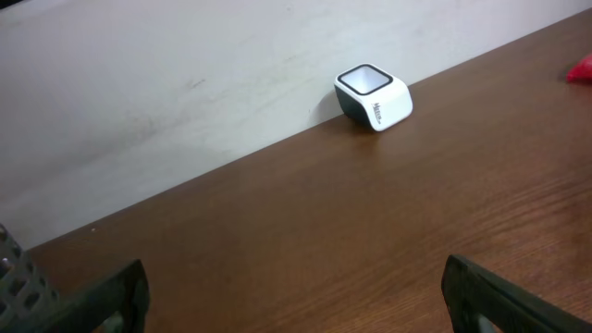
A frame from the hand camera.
Q1. side-to-side offset of the grey slotted basket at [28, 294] from fingertips
No need to be exact.
A1. 28cm to the left

Q2. If the gripper moves 30cm in the direction it points, is it still short of the grey slotted basket, or not?
A2. Nope

Q3. How far do you have to raise or lower the gripper, in its own frame, to point straight at the grey slotted basket? No need to be exact.
A3. 19cm down

